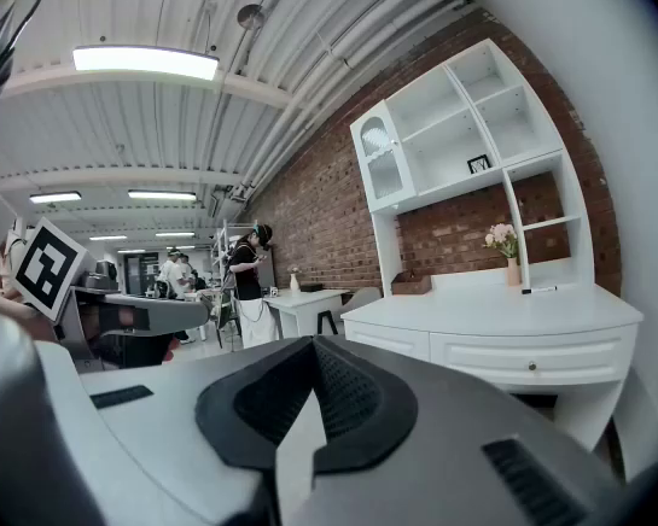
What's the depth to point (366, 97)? Roughly 1.26 m.
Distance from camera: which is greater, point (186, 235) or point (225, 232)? Point (186, 235).
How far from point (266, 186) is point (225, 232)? Roughly 1.06 m.
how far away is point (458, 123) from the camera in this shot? Roughly 0.67 m.
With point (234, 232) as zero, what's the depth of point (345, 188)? Roughly -1.25 m.
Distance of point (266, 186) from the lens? Roughly 2.87 m.
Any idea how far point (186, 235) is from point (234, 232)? Roughly 2.44 m.
